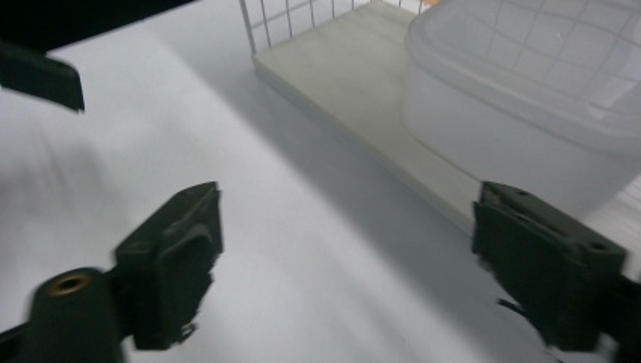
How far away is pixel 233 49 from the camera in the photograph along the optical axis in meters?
0.318

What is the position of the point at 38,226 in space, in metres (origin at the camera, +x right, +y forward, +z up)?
(-0.176, 0.204, -0.028)

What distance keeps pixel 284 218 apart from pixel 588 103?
22.3cm

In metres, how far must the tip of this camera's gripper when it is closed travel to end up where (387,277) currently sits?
0.079

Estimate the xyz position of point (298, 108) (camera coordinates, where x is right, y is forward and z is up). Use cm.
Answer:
(-1.7, 25.9, 5.7)

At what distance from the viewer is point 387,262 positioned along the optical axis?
17.7cm

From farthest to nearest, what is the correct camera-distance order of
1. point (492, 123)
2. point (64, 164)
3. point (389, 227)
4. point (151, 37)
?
point (151, 37)
point (64, 164)
point (389, 227)
point (492, 123)

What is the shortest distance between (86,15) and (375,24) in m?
0.349

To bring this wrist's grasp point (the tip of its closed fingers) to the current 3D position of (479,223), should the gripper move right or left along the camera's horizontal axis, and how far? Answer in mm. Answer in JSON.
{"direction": "right", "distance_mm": 36}

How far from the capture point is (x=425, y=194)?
19.0cm

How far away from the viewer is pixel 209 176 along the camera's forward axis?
22.2cm

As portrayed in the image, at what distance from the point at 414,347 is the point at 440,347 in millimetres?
12

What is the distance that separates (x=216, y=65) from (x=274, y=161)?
135 mm

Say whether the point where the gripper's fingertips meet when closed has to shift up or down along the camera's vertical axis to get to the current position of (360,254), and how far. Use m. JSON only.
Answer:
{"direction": "down", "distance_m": 0.034}

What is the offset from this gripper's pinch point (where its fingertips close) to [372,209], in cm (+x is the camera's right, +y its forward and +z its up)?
(2.3, 8.5, -1.0)

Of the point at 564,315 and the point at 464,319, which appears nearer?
the point at 564,315

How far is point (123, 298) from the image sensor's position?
64 mm

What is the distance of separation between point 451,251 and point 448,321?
0.122 ft

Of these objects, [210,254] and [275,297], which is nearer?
[210,254]

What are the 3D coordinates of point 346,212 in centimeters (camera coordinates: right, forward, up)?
(1.6, 19.7, -1.9)

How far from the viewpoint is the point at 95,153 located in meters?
0.241

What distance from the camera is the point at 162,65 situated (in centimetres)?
30.7

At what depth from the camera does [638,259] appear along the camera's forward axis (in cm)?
15.2

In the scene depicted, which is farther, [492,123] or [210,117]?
[210,117]

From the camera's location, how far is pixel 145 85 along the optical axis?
0.950ft

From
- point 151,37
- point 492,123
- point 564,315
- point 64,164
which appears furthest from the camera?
point 151,37

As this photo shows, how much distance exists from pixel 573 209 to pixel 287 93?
20.6cm
